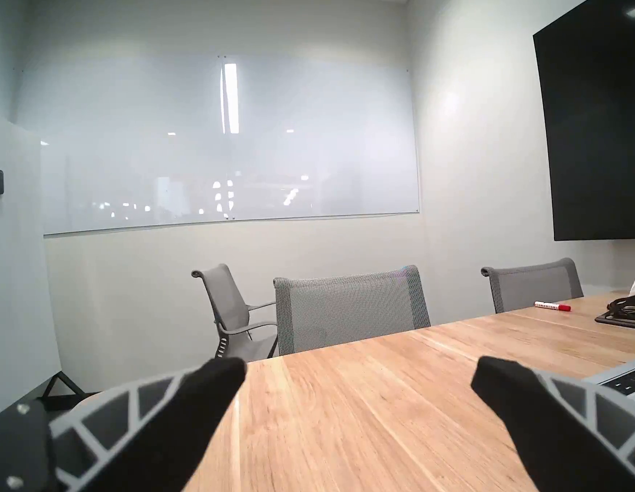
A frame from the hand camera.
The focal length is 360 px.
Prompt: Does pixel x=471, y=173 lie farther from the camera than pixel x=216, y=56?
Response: no

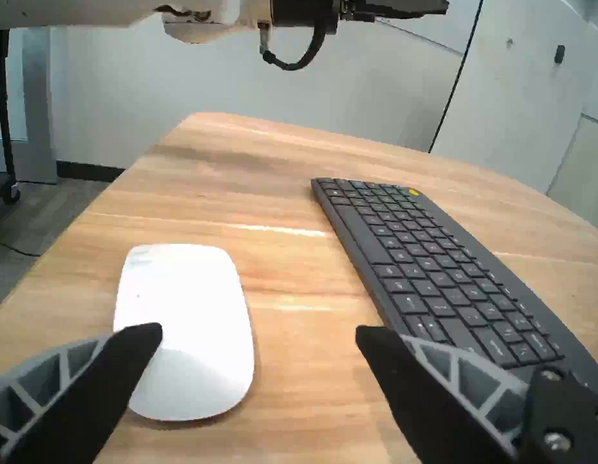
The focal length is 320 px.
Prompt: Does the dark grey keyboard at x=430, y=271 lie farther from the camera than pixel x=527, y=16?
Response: no

